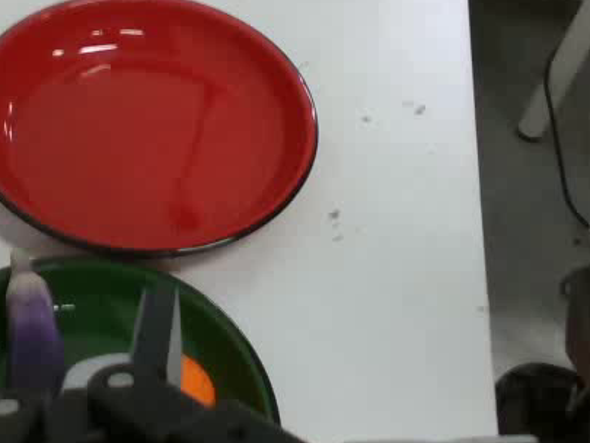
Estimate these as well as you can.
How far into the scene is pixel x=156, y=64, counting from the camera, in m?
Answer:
0.663 m.
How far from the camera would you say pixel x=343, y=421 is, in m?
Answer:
0.525 m.
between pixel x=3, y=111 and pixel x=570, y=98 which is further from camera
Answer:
Pixel x=570, y=98.
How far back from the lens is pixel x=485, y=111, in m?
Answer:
1.675 m.
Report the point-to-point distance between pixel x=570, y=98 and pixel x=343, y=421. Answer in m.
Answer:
1.357 m.
